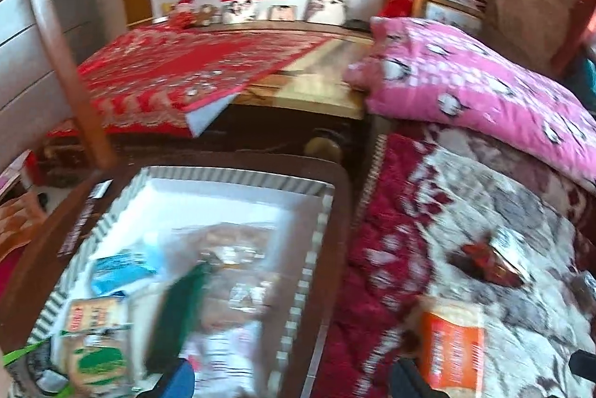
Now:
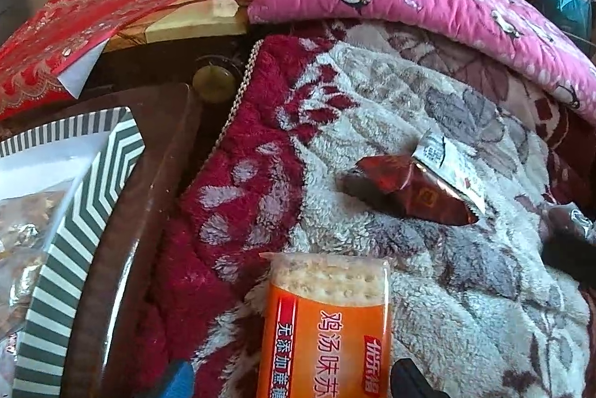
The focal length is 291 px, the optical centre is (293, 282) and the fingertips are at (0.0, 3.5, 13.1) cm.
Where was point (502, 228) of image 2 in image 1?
[537, 290]
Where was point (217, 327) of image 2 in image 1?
[387, 336]
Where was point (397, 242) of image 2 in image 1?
[482, 296]
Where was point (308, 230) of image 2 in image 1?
[437, 285]
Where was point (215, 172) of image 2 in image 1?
[370, 239]
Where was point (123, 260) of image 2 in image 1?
[328, 291]
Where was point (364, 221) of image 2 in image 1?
[467, 283]
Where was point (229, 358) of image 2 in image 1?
[396, 354]
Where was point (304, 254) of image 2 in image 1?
[439, 298]
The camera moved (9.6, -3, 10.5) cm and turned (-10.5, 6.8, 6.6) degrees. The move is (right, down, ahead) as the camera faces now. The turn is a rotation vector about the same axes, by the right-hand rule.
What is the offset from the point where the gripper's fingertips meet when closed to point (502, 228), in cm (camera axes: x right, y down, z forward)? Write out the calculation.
In image 1: (537, 290)
Lens distortion: too large to triangulate
Depth ≈ 18.7 cm
Right of the camera ≈ 16.8 cm
Down from the camera ≈ -4.3 cm
Offset = (right, down, depth) - fingertips = (16.8, -4.3, 18.7) - (0.0, 3.5, 13.1) = (16.8, -7.8, 5.6) cm
Is that point where the fingertips would close? no
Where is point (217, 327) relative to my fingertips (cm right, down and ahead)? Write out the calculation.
In image 1: (387, 336)
Lens distortion: too large to triangulate
Depth ≈ 14.8 cm
Right of the camera ≈ -4.0 cm
Down from the camera ≈ 2.4 cm
Offset = (right, down, depth) - fingertips = (-4.0, 2.4, 14.8) - (0.0, 3.5, 13.1) = (-4.0, -1.1, 1.7) cm
Is that point where the fingertips would close? no
